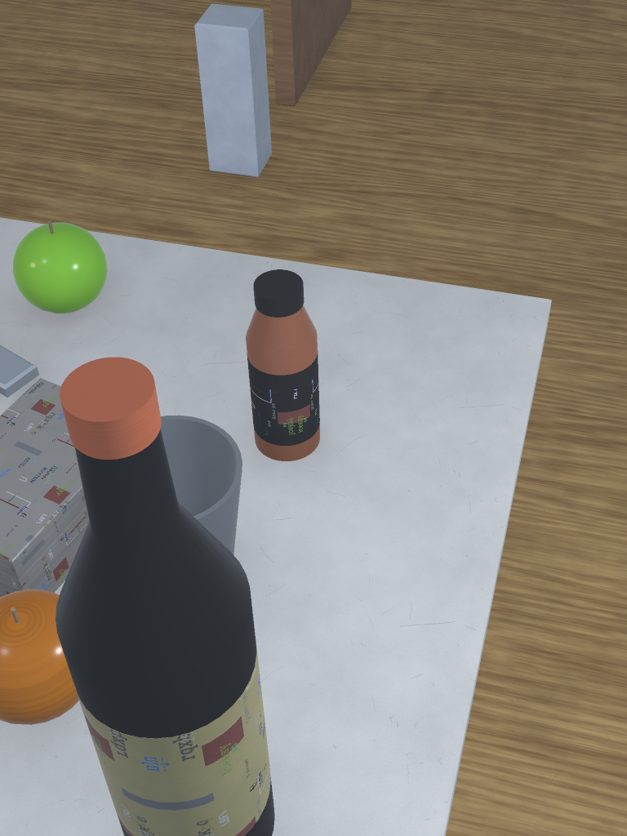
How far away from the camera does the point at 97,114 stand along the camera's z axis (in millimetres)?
2574

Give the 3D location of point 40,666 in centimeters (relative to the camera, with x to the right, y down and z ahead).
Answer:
(-13.9, 12.7, 56.2)

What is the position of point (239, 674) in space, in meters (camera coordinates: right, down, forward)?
(-0.029, 0.101, 0.431)

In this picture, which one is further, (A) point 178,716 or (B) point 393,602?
(B) point 393,602

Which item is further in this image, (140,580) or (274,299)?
(274,299)

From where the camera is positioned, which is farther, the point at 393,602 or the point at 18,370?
the point at 18,370

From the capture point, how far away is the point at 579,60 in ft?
8.86

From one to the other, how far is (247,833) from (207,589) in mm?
172

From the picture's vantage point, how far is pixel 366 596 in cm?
65.7

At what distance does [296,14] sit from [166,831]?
2.25 m

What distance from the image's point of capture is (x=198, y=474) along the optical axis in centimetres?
65.9

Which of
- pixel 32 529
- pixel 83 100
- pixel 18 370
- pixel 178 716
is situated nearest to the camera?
pixel 178 716

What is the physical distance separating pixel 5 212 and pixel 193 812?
6.581 feet

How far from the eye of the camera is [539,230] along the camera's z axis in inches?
86.73

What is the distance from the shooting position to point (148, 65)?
2.74m

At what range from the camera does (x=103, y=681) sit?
406 mm

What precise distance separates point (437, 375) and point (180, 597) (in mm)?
431

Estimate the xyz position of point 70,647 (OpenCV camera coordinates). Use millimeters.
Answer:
(-91, 86, 412)

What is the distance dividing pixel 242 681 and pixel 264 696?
181mm

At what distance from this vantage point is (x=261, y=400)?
2.307 ft

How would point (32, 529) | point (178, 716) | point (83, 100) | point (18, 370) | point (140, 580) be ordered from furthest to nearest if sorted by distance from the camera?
point (83, 100) > point (18, 370) > point (32, 529) > point (178, 716) > point (140, 580)

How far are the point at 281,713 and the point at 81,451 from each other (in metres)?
0.30

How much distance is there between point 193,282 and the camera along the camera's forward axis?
2.876 ft
